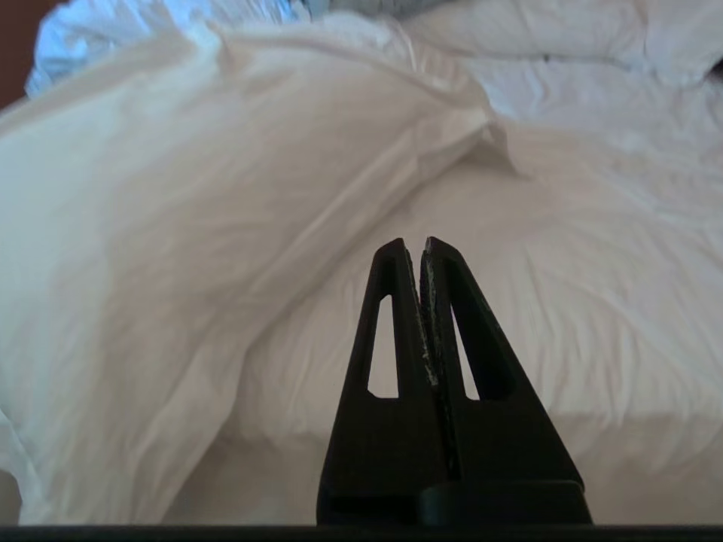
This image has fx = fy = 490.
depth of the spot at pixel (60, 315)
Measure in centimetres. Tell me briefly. Estimated at 33.8 centimetres.
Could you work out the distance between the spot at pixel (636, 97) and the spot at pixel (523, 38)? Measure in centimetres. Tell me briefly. Approximately 33.8 centimetres.
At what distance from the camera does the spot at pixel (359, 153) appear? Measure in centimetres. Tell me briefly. Looks like 51.2 centimetres.
